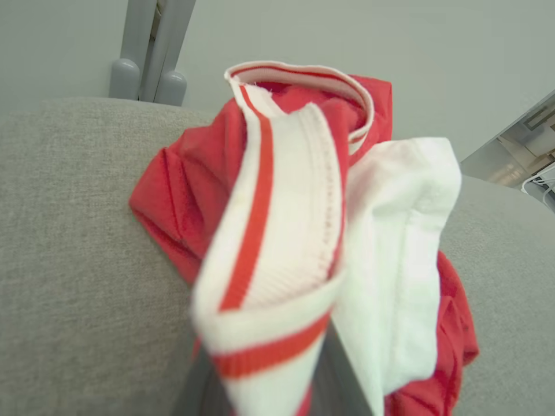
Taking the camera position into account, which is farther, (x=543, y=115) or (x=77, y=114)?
(x=543, y=115)

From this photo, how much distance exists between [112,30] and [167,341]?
417mm

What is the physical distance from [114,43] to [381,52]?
428 millimetres

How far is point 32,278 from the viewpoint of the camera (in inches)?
3.80

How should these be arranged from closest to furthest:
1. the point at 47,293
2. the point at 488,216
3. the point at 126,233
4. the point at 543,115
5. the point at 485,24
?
the point at 47,293 → the point at 126,233 → the point at 488,216 → the point at 485,24 → the point at 543,115

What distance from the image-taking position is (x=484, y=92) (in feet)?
2.155

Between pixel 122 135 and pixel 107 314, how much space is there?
0.327ft

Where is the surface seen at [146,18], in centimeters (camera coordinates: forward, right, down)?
(35.4, -17.2, -25.1)

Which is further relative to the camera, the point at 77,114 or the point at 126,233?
the point at 77,114

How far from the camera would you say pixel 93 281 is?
0.336ft

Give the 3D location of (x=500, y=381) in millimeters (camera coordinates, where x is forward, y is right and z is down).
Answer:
(174, 137, 107)

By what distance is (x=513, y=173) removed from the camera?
92.23 inches

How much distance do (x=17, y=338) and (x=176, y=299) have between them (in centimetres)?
5.3

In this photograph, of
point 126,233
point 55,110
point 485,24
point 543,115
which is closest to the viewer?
point 126,233

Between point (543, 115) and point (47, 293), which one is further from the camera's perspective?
point (543, 115)

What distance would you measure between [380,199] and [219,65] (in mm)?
421

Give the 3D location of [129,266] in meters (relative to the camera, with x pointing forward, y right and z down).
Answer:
(0.110, -0.060, 0.024)

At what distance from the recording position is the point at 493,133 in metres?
0.814

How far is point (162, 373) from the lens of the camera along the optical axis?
0.094 meters

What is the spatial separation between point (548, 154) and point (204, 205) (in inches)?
157.80

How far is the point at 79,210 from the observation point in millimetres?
117

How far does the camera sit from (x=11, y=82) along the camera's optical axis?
13.89 inches

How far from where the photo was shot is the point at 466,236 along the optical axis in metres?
0.281
